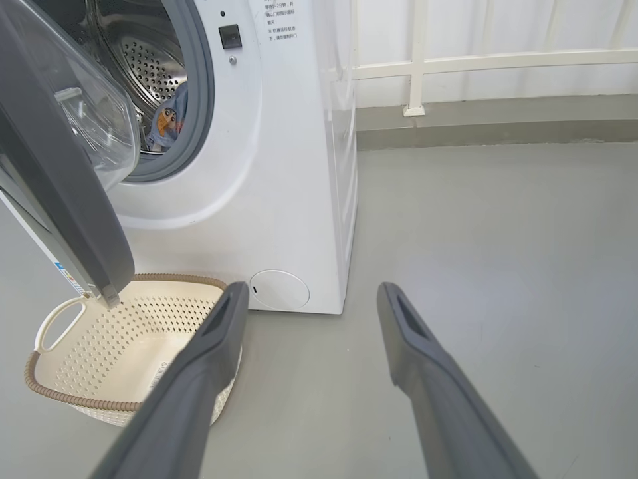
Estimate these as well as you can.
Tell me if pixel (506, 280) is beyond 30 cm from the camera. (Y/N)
Y.
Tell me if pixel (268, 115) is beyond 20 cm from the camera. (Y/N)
Y.
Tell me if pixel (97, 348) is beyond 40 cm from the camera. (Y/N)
Y.
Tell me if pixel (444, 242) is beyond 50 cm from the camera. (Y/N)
Y.
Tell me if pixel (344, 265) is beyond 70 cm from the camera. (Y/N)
N.
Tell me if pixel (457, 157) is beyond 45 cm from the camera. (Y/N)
Y.
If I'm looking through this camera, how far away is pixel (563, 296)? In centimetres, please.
57.2 cm, roughly.
